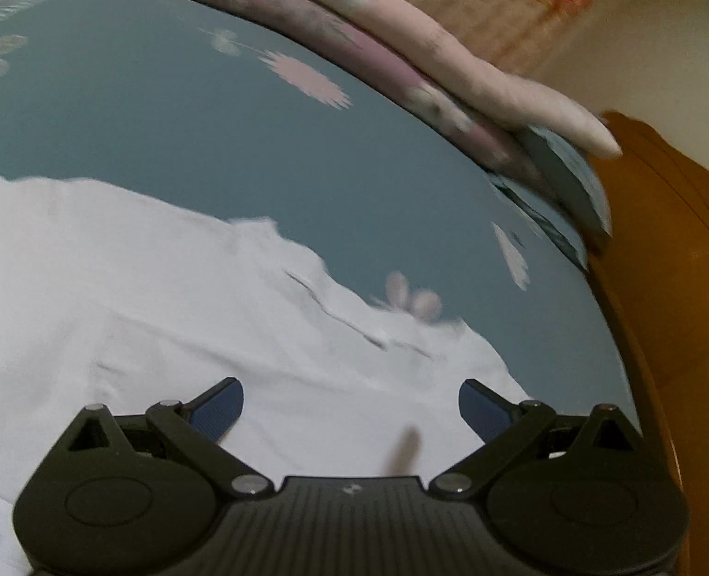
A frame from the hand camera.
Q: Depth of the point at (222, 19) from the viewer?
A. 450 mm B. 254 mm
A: A. 450 mm
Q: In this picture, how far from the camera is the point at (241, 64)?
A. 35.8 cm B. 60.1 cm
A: A. 35.8 cm
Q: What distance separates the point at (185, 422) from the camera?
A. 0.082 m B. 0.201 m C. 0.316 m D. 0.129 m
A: A. 0.082 m
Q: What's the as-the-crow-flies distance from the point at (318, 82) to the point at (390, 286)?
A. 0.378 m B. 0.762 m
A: A. 0.378 m
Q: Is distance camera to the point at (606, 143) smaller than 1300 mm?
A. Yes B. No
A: A. Yes
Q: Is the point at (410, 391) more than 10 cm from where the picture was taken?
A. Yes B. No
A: A. Yes
